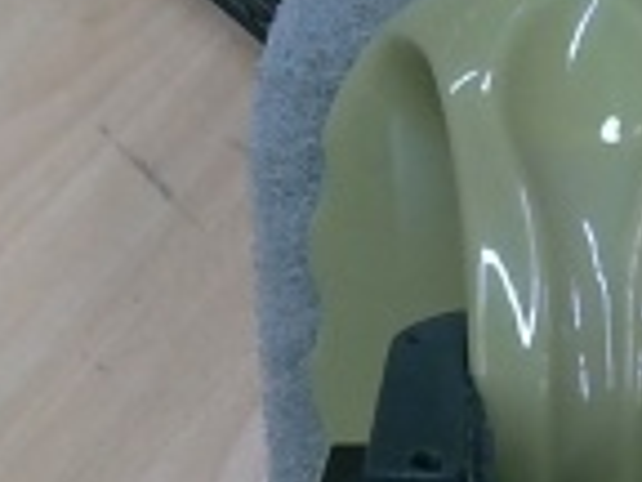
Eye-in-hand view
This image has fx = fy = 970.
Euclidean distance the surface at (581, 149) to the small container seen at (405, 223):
small container not found
